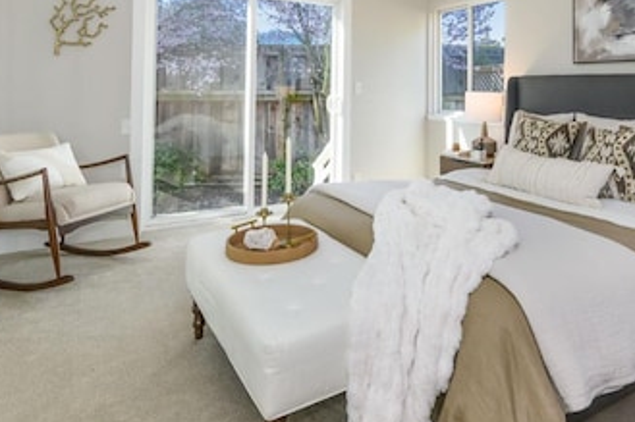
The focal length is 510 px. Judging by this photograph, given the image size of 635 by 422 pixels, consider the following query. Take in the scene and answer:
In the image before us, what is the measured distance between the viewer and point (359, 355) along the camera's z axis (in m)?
1.74

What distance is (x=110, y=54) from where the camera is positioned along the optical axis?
4291mm

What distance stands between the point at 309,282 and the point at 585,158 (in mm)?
1819

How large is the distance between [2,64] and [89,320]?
7.21 feet

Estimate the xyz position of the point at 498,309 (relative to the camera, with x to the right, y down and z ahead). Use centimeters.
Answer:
(57, 30, 155)

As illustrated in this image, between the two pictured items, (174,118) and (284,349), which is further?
(174,118)

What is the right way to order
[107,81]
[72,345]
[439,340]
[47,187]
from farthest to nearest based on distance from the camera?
[107,81], [47,187], [72,345], [439,340]

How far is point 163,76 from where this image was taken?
459cm

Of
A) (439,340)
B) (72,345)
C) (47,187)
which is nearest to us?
(439,340)

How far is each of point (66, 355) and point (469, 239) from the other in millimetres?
1956

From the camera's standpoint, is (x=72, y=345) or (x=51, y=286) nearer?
(x=72, y=345)

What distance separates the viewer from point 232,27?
4.73m

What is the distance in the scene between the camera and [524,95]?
3.89m

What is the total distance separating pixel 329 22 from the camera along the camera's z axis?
5.09 metres

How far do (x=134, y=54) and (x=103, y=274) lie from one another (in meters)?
1.79

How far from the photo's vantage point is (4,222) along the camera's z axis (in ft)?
11.5

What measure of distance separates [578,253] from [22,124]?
13.1 feet

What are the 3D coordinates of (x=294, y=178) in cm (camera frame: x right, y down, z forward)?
(-19, -36, 533)

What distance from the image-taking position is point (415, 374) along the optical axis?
1.66 metres

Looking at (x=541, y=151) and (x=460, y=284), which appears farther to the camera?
(x=541, y=151)

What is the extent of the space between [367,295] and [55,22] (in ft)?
11.7

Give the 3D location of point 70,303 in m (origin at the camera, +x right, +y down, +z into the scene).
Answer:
(-1.34, 0.49, 3.27)

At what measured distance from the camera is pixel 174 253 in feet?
13.4
